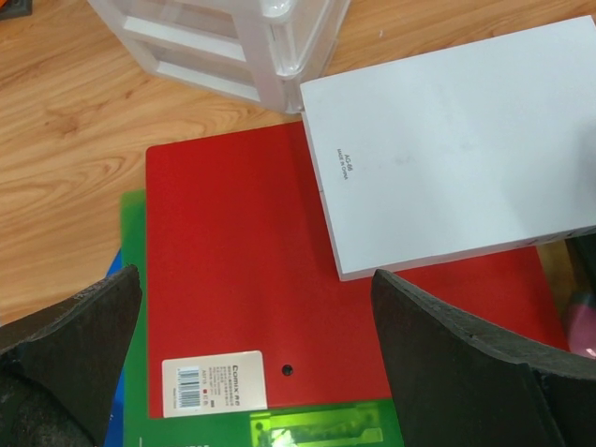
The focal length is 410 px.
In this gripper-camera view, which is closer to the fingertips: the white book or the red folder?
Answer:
the red folder
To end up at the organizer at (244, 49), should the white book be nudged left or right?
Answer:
left
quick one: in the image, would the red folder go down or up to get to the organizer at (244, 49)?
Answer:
up
